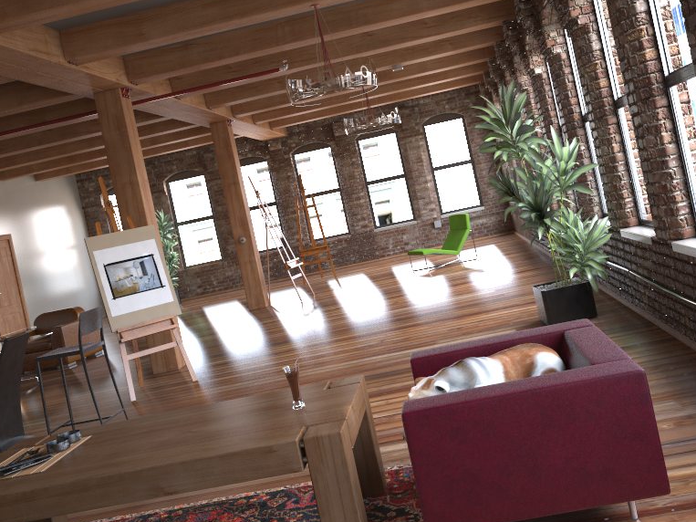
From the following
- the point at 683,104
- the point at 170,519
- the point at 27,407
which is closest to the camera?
the point at 170,519

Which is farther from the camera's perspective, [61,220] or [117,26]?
[61,220]

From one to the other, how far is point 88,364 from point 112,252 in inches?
139

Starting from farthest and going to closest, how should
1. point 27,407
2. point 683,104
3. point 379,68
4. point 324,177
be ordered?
point 324,177
point 379,68
point 27,407
point 683,104

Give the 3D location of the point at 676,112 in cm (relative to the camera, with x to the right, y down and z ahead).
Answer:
(207, -93, 500)

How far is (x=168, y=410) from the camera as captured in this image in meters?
6.84

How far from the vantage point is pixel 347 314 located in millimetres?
10259

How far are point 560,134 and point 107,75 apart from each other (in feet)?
16.8

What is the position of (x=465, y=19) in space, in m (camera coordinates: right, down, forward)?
(1.42, -2.90, 9.51)

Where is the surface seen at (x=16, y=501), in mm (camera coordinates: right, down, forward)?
(-1264, 914, 3190)

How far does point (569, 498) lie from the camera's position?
2.86 meters

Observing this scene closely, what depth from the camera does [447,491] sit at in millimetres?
2908

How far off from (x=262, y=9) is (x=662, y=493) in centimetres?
533

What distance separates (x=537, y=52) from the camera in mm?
9348

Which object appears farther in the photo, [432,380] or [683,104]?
[683,104]

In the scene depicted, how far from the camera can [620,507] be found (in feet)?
10.4

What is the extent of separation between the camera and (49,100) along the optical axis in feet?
28.6

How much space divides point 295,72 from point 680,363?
378cm

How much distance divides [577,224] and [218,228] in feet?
39.6

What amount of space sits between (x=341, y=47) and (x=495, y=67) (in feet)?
11.8

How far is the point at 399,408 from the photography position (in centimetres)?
530

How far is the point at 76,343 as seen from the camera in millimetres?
11204
